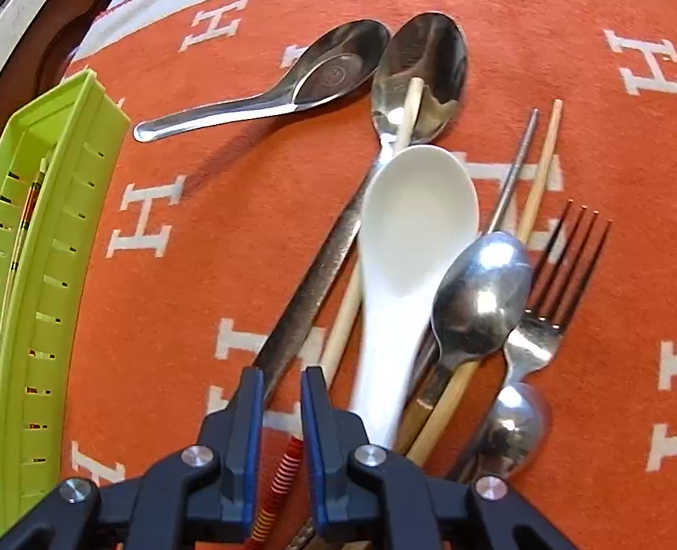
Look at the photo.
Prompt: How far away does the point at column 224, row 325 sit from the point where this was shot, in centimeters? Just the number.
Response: 16.0

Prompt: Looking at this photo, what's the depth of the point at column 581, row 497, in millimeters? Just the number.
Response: 102

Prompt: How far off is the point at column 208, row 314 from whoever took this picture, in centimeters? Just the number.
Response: 16.4

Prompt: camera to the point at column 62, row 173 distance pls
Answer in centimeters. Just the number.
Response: 17.2

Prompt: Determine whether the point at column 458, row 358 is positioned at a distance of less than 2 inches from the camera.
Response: No

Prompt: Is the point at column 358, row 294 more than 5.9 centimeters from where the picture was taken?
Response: Yes

